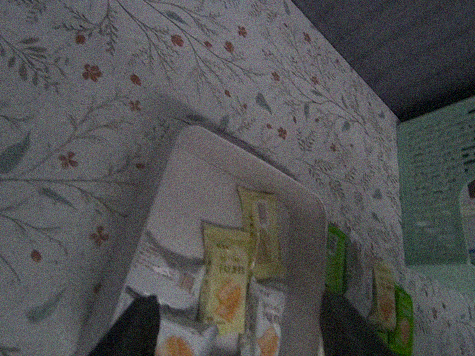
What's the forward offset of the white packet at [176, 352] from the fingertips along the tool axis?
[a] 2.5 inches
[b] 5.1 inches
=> [a]
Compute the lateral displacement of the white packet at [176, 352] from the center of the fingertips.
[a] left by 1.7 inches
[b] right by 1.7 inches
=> [a]
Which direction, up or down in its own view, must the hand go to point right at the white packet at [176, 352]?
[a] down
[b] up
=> [a]
